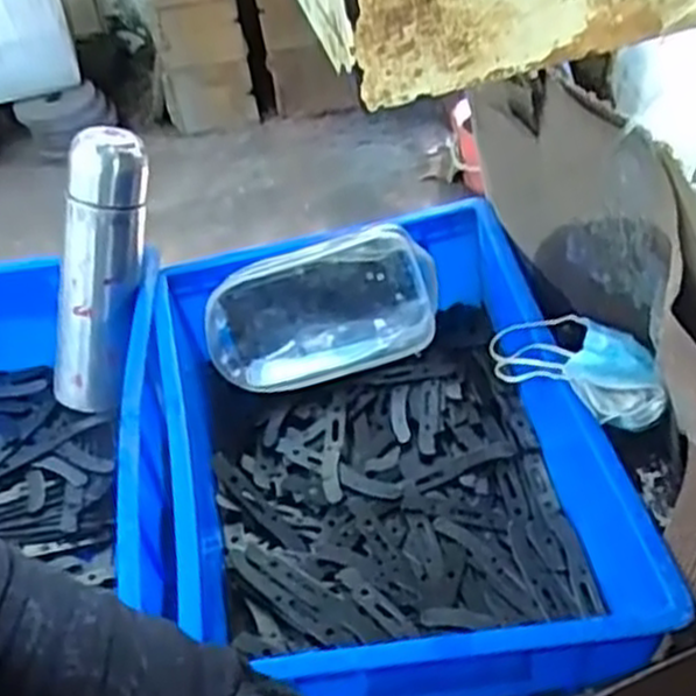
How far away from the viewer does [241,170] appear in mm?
2100

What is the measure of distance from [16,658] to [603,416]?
0.42m

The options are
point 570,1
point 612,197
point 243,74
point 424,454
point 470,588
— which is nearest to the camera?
point 570,1

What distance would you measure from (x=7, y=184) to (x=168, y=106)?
40.9 centimetres

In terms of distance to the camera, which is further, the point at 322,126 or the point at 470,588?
the point at 322,126

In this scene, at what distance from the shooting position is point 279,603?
638 mm

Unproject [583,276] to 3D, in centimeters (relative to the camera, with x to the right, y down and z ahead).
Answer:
(17.3, -5.2, 65.7)

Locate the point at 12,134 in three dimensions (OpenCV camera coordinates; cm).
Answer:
(-77.0, -48.9, 211.3)

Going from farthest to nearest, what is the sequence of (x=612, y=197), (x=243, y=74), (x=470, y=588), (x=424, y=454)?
(x=243, y=74) > (x=424, y=454) > (x=470, y=588) > (x=612, y=197)

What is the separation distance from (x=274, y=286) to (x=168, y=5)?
4.519ft

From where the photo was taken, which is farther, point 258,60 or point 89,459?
point 258,60

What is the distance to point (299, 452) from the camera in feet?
2.44

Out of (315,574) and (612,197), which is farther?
(315,574)

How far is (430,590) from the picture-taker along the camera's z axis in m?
0.65

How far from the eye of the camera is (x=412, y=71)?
0.42 metres

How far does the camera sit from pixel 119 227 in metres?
0.72

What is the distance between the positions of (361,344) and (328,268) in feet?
0.24

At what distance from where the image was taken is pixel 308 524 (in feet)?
2.29

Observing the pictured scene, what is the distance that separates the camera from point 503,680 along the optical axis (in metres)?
0.53

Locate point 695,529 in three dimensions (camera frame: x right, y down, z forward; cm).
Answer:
(20.5, 10.7, 52.1)

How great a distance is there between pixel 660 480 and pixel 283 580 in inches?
11.30

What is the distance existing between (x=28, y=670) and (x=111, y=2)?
2.17 m

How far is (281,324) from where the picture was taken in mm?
770
